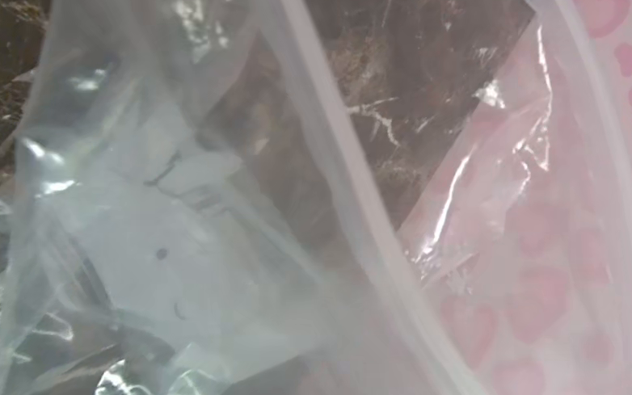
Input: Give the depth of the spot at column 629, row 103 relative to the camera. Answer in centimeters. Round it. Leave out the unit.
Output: 55
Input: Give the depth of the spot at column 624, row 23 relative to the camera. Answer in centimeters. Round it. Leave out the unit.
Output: 56
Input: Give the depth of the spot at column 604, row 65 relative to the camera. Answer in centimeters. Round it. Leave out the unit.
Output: 57
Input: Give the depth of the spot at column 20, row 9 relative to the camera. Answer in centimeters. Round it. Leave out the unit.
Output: 20
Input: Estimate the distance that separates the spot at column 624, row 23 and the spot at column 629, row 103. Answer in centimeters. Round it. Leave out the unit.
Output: 9
